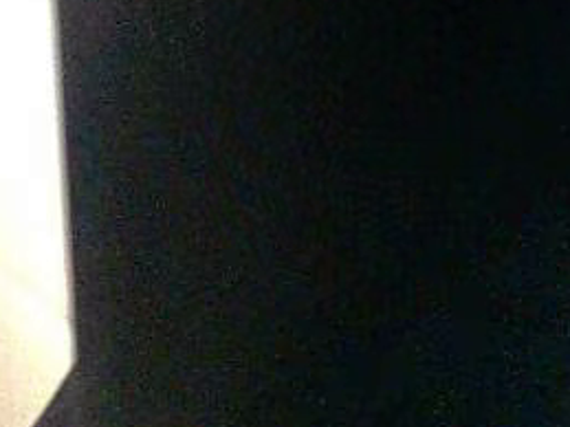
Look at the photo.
The camera sees pixel <384, 148> at a depth of 54 mm.
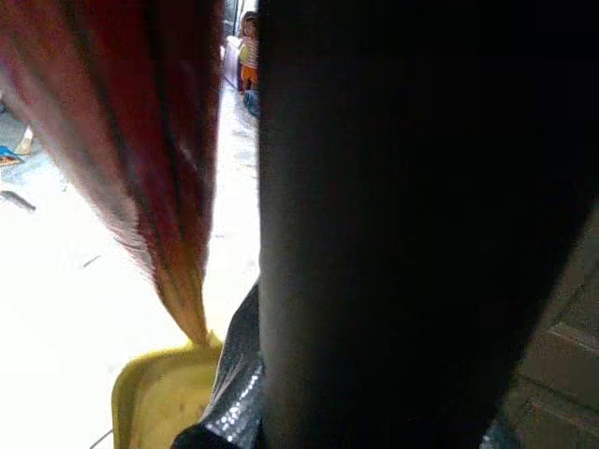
The camera sees pixel <365, 239> at a depth of 62 mm.
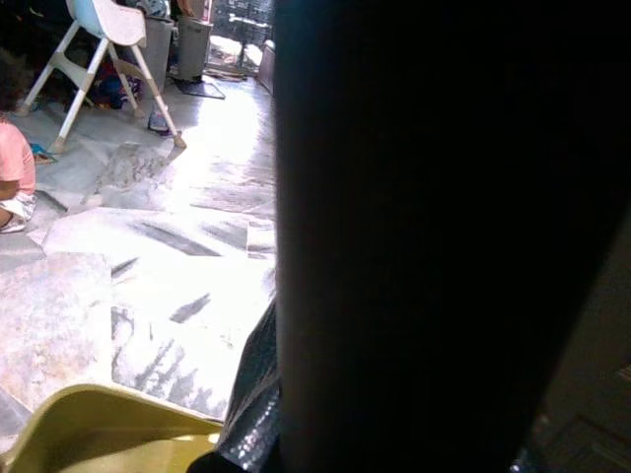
The camera sees pixel <43, 210> at a depth of 1352 mm.
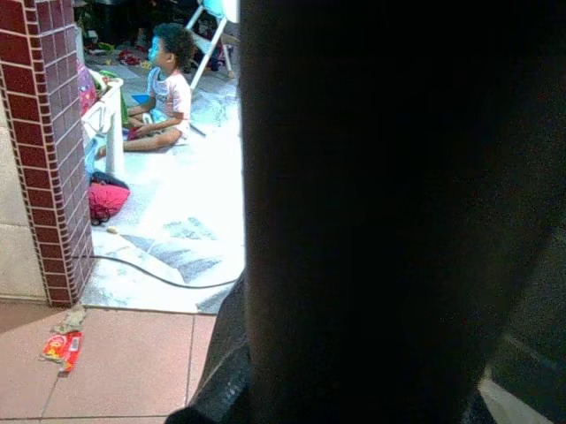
The camera sees pixel <466, 260> at a depth of 63 mm.
